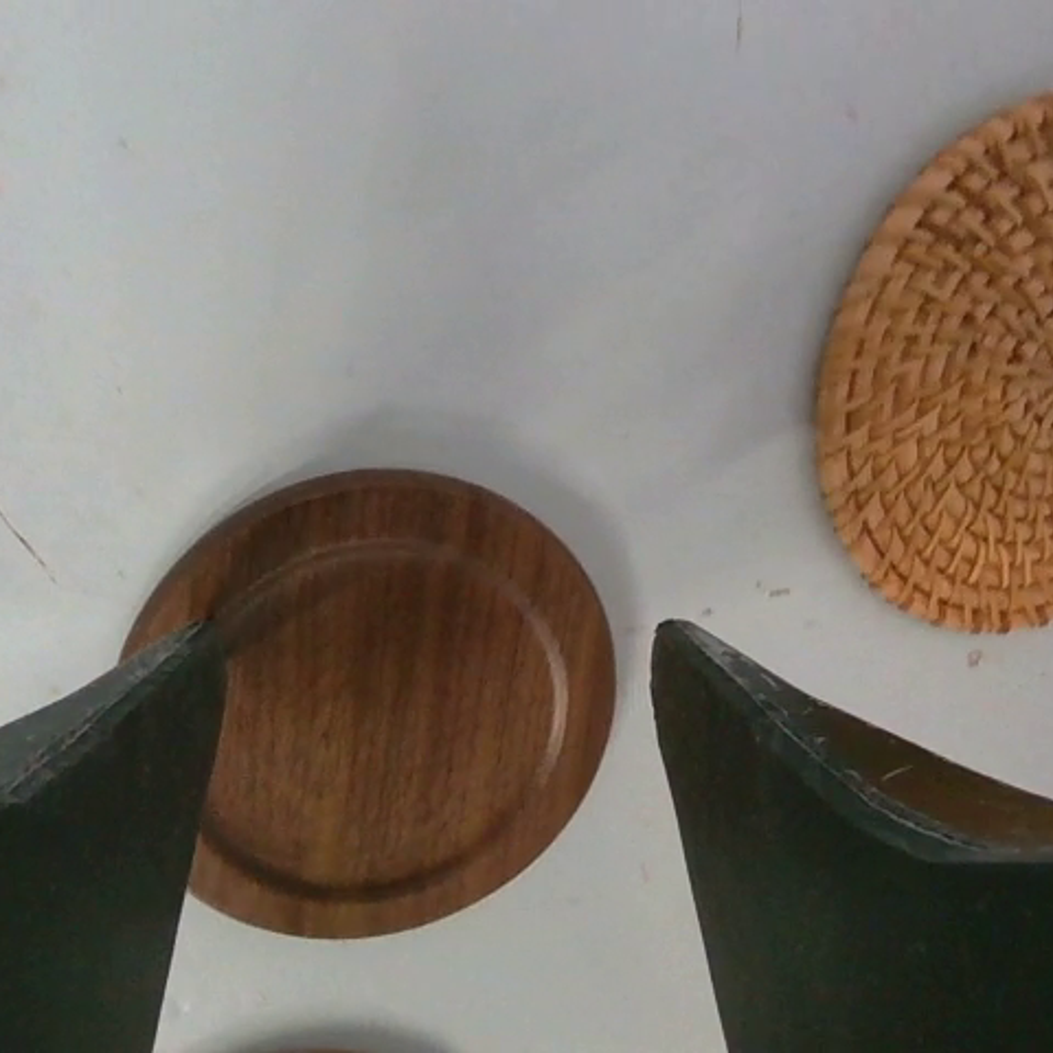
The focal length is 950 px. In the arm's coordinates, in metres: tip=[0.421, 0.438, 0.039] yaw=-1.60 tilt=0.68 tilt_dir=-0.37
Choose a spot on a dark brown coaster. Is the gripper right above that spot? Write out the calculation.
Dark brown coaster: at (400, 703)
Where the gripper would land: (418, 617)
Offset right in the picture ≈ -0.003 m
Offset up in the picture ≈ -0.016 m
Picture right, in the arm's axes = (cos(yaw), sin(yaw)) = (cos(-1.60), sin(-1.60)) = (-0.029, -1.000)
Picture up, in the arm's axes = (-sin(yaw), cos(yaw)) = (1.000, -0.029)
Move = offset right × picture right + offset up × picture up = -0.003 × (-0.029, -1.000) + (-0.016) × (1.000, -0.029) = (-0.016, 0.003) m
Goal = tip + move = (0.421, 0.438) + (-0.016, 0.003) = (0.405, 0.441) m
Length of the move = √((-0.016)² + 0.003²) = 0.016 m
Lined up (within 0.02 m)? 0.016 < 0.02, so yes
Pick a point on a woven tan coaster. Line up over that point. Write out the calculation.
Woven tan coaster: at (1049, 352)
Where the gripper would land: (418, 617)
Offset right in the picture ≈ 0.130 m
Offset up in the picture ≈ 0.042 m
Picture right, in the arm's axes = (cos(yaw), sin(yaw)) = (cos(-1.60), sin(-1.60)) = (-0.029, -1.000)
Picture up, in the arm's axes = (-sin(yaw), cos(yaw)) = (1.000, -0.029)
Move = offset right × picture right + offset up × picture up = 0.130 × (-0.029, -1.000) + 0.042 × (1.000, -0.029) = (0.038, -0.131) m
Goal = tip + move = (0.421, 0.438) + (0.038, -0.131) = (0.459, 0.307) m
Length of the move = √(0.038² + (-0.131)²) = 0.136 m
Already lined up (within 0.02 m)? 0.136 ≥ 0.02, so no
